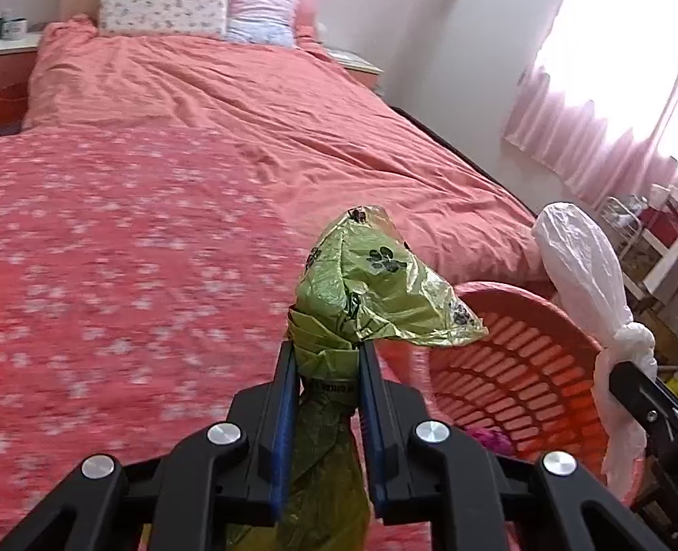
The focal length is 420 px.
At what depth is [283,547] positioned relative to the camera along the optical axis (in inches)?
3.59

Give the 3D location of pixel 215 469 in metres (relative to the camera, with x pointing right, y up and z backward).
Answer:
(-0.022, -0.035, -0.067)

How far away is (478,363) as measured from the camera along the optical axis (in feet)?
1.60

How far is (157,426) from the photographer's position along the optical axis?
0.20 metres

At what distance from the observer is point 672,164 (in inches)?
65.17

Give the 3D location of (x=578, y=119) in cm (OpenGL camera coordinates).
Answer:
(146.1, 92.4, -209.3)

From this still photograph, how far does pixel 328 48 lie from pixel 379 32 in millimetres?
449

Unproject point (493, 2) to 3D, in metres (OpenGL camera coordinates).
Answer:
(1.130, 1.940, -2.371)

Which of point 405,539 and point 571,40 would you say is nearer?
point 405,539

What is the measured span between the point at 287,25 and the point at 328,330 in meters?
2.44

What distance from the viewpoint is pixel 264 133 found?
1131mm

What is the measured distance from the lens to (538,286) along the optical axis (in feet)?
4.29

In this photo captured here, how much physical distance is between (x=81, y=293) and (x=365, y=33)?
3.00m

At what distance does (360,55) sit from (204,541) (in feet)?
10.41

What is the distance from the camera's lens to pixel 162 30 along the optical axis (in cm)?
162.8

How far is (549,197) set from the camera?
7.860 feet

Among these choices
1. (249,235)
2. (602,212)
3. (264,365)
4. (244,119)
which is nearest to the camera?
(264,365)

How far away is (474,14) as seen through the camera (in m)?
2.52

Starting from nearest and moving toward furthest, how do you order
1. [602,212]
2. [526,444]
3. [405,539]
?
[405,539]
[526,444]
[602,212]

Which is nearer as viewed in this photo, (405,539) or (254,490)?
(254,490)

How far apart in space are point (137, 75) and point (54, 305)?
1.33 m

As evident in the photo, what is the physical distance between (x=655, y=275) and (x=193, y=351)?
77.31 inches
